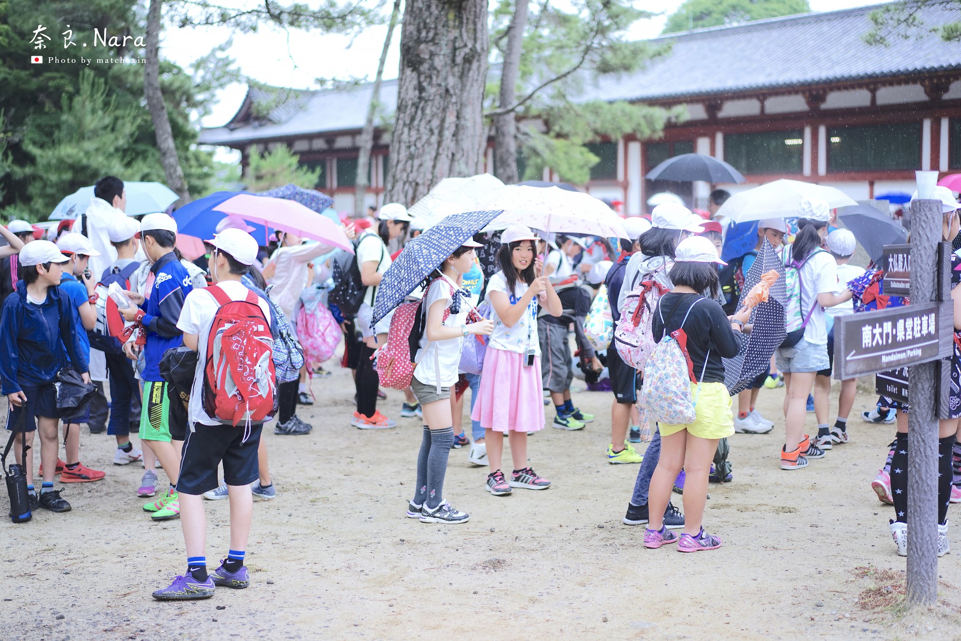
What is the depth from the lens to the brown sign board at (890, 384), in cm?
343.0
